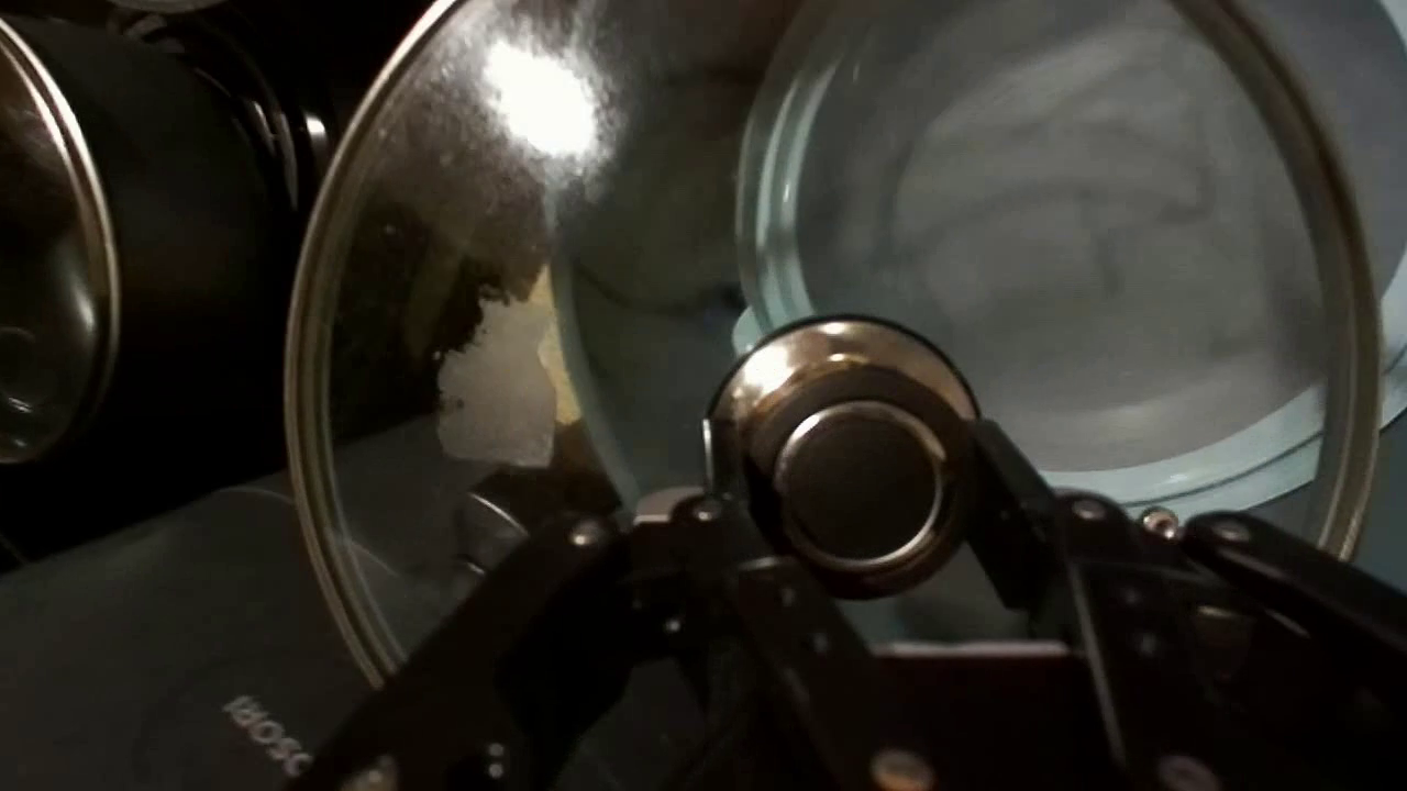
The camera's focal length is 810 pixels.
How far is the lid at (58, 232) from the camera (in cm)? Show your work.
Real span ≈ 13.4 cm
Opposite edges: (58, 89), (58, 443)
Span in pixels = 443 - 89 = 354 px
Distance = focal length · real span / span in pixels = 810 · 13.4 / 354 = 30.7 cm
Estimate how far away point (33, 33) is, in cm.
30.3
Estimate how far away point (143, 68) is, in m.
0.338
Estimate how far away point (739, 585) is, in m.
0.099
